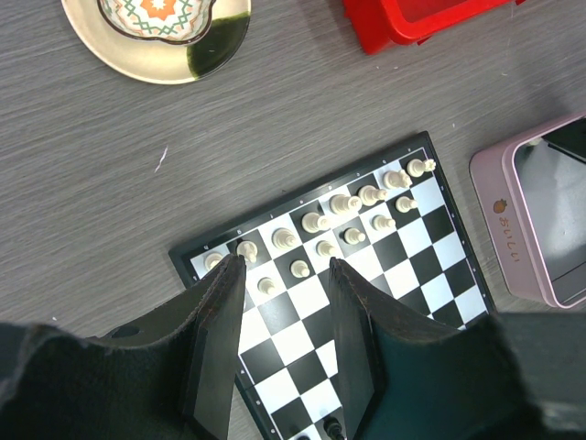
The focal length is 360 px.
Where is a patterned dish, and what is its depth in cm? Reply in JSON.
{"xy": [174, 22], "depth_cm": 30.5}
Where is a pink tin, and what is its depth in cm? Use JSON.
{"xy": [558, 234], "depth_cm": 43.6}
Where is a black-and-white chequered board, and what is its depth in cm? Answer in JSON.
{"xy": [419, 261], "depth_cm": 36.7}
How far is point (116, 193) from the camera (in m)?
0.305
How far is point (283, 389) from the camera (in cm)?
33.0
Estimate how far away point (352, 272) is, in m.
0.121
